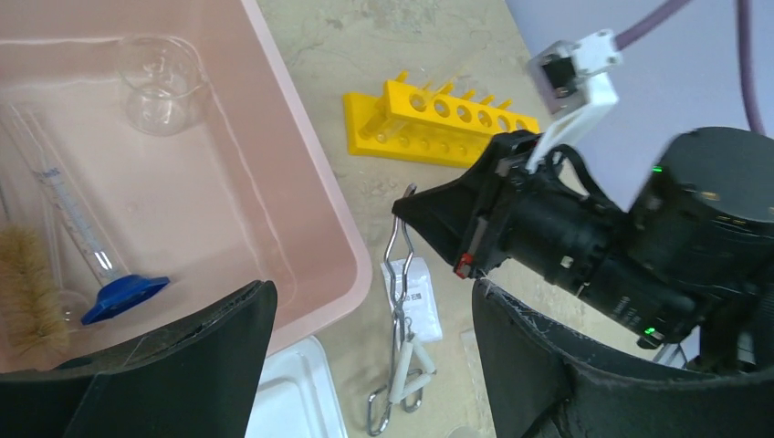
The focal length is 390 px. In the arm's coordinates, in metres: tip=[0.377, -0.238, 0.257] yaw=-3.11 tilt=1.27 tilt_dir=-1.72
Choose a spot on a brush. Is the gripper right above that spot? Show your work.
Brush: at (27, 292)
Spot straight below the gripper: (296, 320)
Offset right in the picture: about -0.144 m
Offset up in the picture: about 0.019 m
Picture right, in the arm's axes = (cos(yaw), sin(yaw)) = (cos(-3.11), sin(-3.11)) = (-1.000, -0.032)
Picture up, in the arm's axes = (-sin(yaw), cos(yaw)) = (0.032, -1.000)
Move = offset right * picture right + offset up * picture up = -0.144 * (-1.000, -0.032) + 0.019 * (0.032, -1.000) = (0.145, -0.014) m
Target = tip + move = (0.377, -0.238) + (0.145, -0.014) = (0.522, -0.252) m
Length of the move = sqrt(0.145^2 + (-0.014)^2) = 0.146 m
Lined up (within 0.02 m)? 0.146 >= 0.02, so no
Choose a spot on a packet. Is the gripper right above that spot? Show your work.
Packet: at (416, 300)
Spot straight below the gripper: (296, 320)
Offset right in the picture: about 0.177 m
Offset up in the picture: about 0.053 m
Picture right, in the arm's axes = (cos(yaw), sin(yaw)) = (cos(-3.11), sin(-3.11)) = (-1.000, -0.032)
Picture up, in the arm's axes = (-sin(yaw), cos(yaw)) = (0.032, -1.000)
Move = offset right * picture right + offset up * picture up = 0.177 * (-1.000, -0.032) + 0.053 * (0.032, -1.000) = (-0.175, -0.059) m
Target = tip + move = (0.377, -0.238) + (-0.175, -0.059) = (0.202, -0.297) m
Length of the move = sqrt((-0.175)^2 + (-0.059)^2) = 0.185 m
Lined up (within 0.02 m)? 0.185 >= 0.02, so no
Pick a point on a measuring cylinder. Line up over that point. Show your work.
Measuring cylinder: at (83, 235)
Spot straight below the gripper: (296, 320)
Offset right in the picture: about -0.130 m
Offset up in the picture: about 0.067 m
Picture right, in the arm's axes = (cos(yaw), sin(yaw)) = (cos(-3.11), sin(-3.11)) = (-1.000, -0.032)
Picture up, in the arm's axes = (-sin(yaw), cos(yaw)) = (0.032, -1.000)
Move = offset right * picture right + offset up * picture up = -0.130 * (-1.000, -0.032) + 0.067 * (0.032, -1.000) = (0.132, -0.063) m
Target = tip + move = (0.377, -0.238) + (0.132, -0.063) = (0.509, -0.301) m
Length of the move = sqrt(0.132^2 + (-0.063)^2) = 0.146 m
Already lined up (within 0.02 m)? 0.146 >= 0.02, so no
